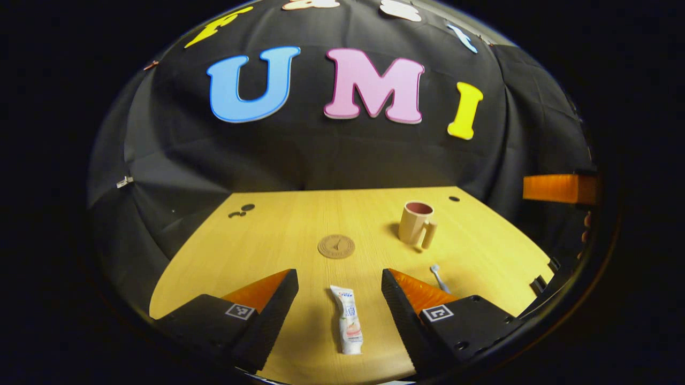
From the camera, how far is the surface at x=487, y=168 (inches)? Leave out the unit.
26.2
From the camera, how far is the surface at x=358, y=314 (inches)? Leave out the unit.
8.5
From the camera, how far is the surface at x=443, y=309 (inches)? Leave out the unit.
2.4
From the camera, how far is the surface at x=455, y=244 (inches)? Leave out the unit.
14.9
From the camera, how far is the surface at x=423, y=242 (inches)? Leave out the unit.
13.8
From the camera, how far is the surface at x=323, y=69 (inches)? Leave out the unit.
15.4
